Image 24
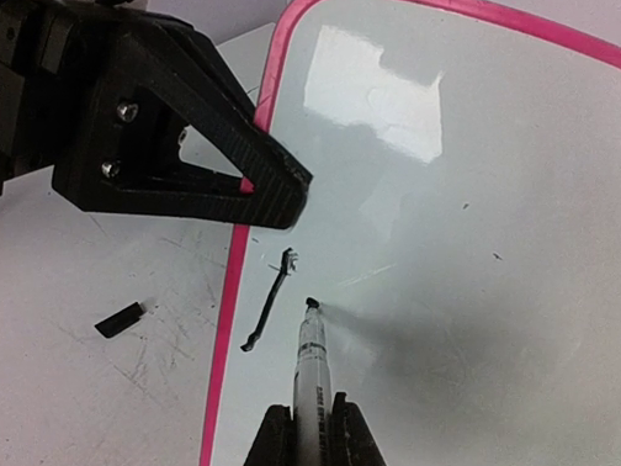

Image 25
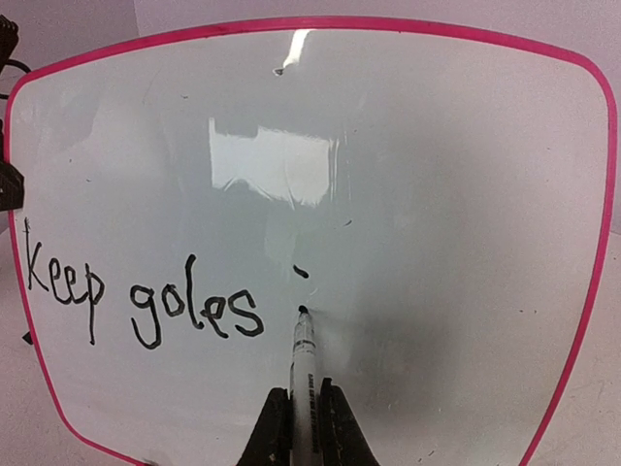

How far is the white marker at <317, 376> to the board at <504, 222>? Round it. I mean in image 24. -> About 7 cm.
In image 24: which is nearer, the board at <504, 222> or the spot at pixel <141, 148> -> The board at <504, 222>.
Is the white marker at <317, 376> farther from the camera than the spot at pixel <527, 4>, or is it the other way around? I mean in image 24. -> The spot at pixel <527, 4>.
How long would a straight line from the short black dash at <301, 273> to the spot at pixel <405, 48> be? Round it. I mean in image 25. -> About 10 cm.
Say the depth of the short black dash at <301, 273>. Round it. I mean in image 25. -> About 14 cm.
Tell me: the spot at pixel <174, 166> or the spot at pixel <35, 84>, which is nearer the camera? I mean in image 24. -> The spot at pixel <35, 84>.
